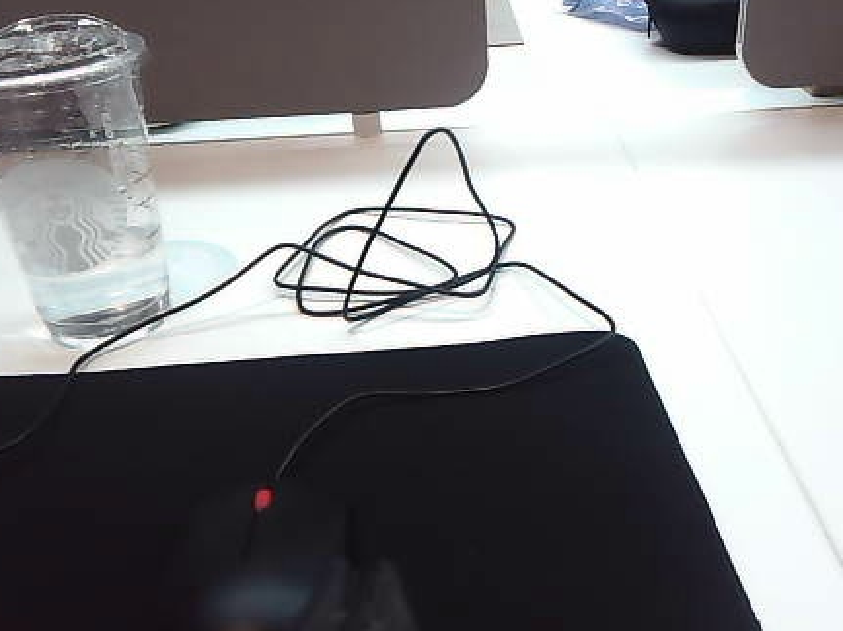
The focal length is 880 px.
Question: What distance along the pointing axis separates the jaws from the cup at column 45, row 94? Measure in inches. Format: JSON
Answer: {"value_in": 12.1}

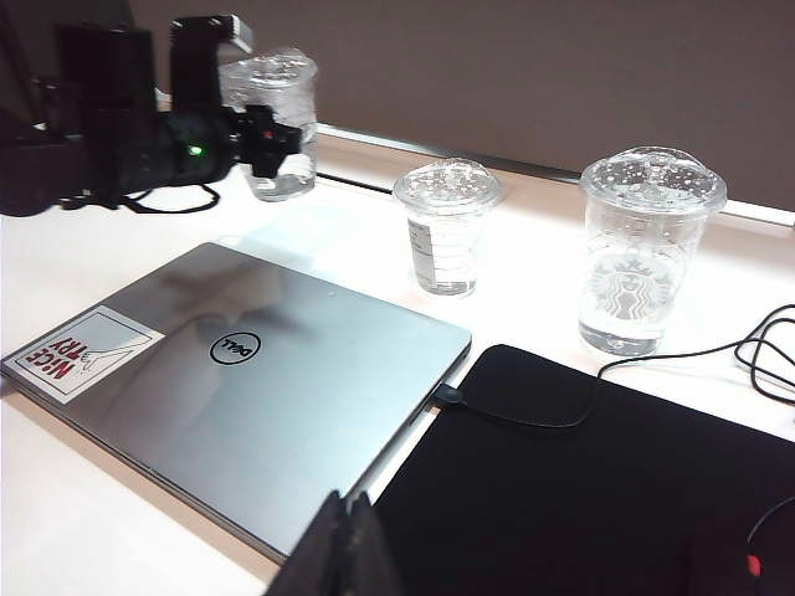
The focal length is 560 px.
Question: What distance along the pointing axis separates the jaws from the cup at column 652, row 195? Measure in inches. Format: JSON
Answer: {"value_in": 12.1}

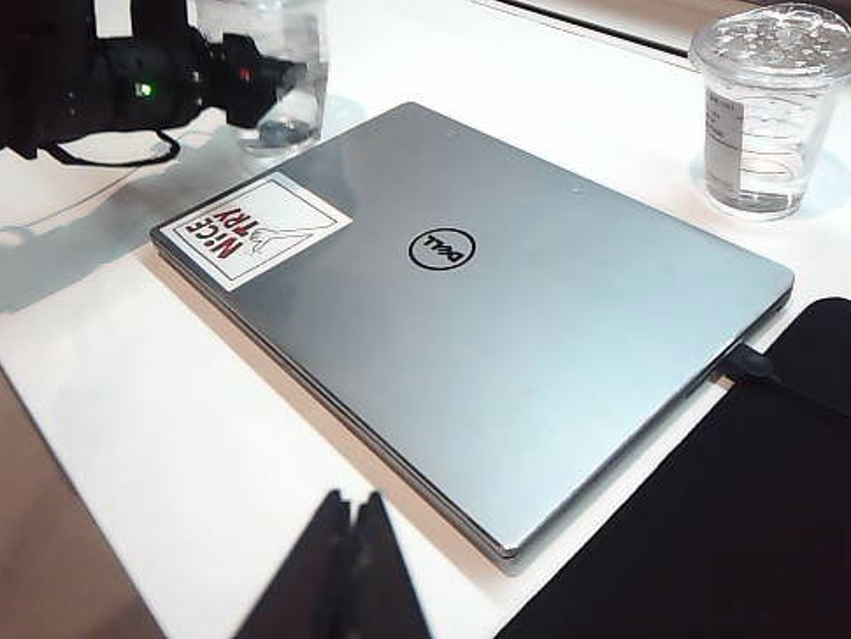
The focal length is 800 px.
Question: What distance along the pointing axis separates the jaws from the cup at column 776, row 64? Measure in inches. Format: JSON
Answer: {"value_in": 14.5}

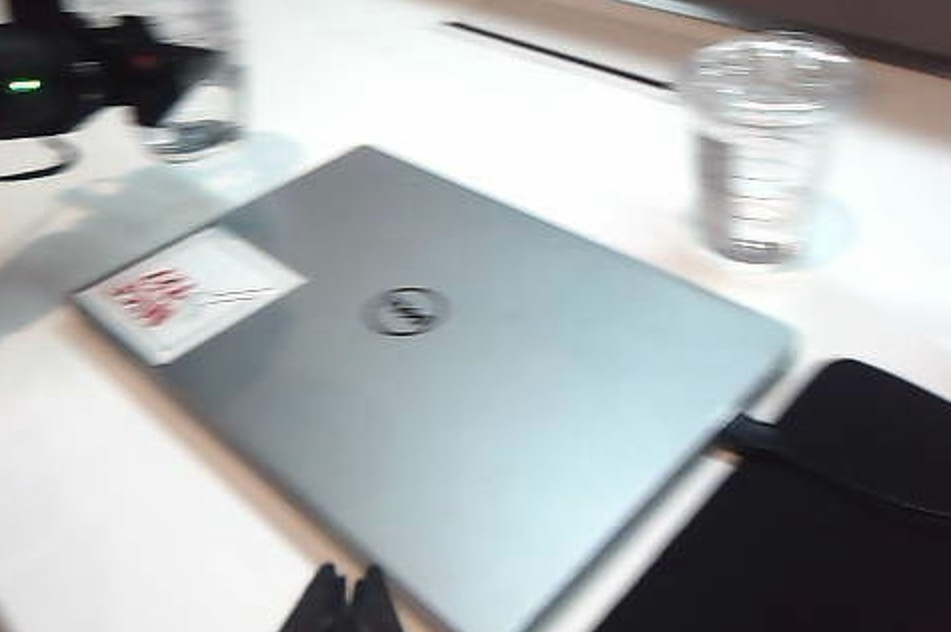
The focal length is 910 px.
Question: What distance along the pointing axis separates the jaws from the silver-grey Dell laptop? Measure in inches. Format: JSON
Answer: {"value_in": 10.7}

